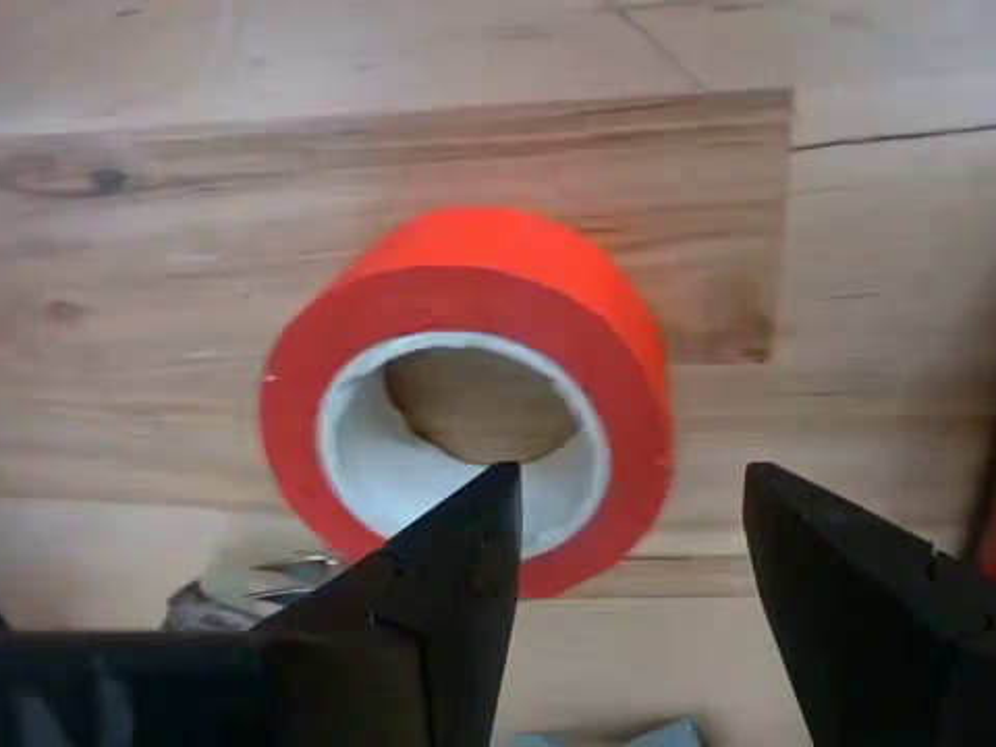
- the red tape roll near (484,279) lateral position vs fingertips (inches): 0.8 left
